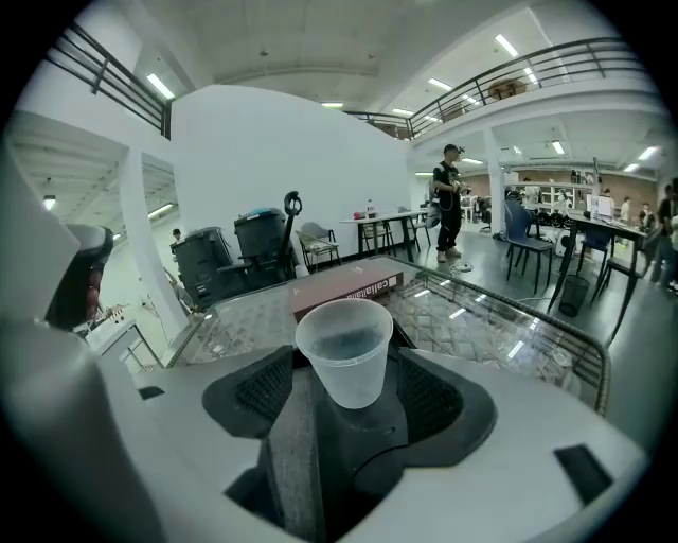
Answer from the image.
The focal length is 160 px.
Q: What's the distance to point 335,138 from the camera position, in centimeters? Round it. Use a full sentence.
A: The estimated depth of point 335,138 from the camera is 215 centimeters.
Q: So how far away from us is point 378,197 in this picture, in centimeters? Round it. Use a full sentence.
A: From the lens, point 378,197 is about 268 centimeters away.
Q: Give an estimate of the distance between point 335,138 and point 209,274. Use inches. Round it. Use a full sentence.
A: The actual distance between point 335,138 and point 209,274 is close to 104 inches.
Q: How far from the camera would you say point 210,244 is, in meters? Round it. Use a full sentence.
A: The z-distance from the camera to point 210,244 is 1.51 meters.
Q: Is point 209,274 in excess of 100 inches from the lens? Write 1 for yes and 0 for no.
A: 0
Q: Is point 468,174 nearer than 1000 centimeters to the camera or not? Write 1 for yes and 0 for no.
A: 1
